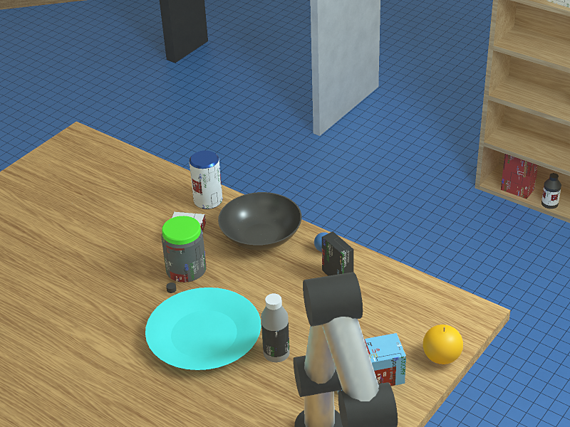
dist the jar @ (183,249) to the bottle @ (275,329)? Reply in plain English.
It comes to 0.30 meters.
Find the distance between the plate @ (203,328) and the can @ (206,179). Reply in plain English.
The distance is about 0.39 meters.
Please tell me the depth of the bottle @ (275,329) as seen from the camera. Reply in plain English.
That's 2.00 meters.
